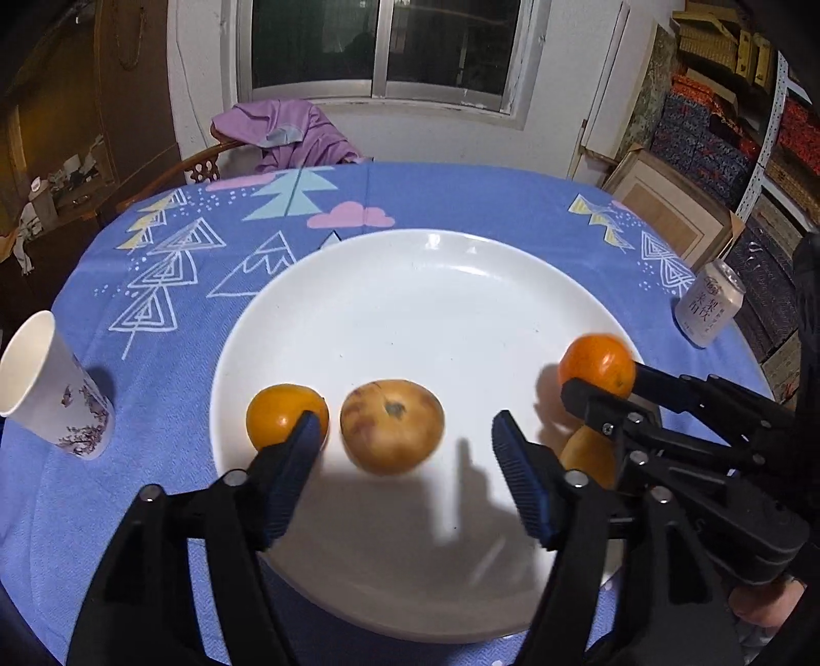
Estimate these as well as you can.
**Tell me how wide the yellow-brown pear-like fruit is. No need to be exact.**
5 cm

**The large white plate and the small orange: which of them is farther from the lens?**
the large white plate

